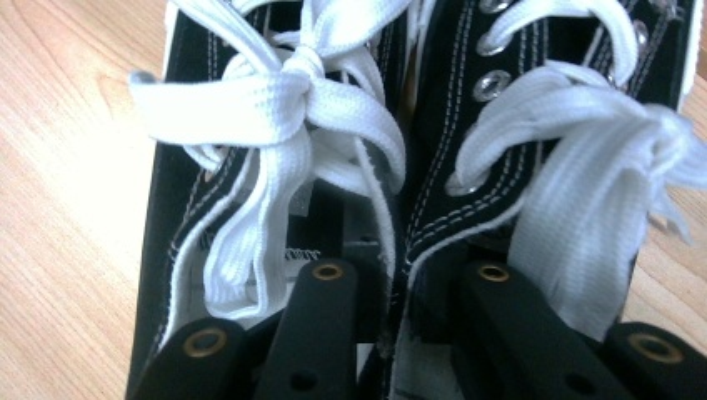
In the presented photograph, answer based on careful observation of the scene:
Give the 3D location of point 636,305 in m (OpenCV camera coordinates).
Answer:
(0.117, 0.044, 0.148)

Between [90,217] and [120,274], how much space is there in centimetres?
2.8

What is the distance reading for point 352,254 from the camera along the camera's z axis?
0.270ft

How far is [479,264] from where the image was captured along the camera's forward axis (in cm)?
7.5

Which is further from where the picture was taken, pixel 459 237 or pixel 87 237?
pixel 87 237

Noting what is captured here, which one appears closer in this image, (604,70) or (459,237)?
(459,237)

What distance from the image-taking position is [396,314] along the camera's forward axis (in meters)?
0.08

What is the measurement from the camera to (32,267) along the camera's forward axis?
0.492 feet

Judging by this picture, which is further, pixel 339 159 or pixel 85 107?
pixel 85 107

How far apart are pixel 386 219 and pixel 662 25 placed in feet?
0.36

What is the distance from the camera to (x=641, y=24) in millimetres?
110

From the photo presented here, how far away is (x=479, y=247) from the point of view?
81 mm

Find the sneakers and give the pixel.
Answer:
(401, 192)

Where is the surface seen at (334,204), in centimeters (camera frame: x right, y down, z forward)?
(-0.5, 0.1, 9.3)

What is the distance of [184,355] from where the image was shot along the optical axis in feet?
0.18

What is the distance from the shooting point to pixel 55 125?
0.16m

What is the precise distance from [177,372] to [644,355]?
0.222 ft

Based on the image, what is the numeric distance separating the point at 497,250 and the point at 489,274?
0.037 ft
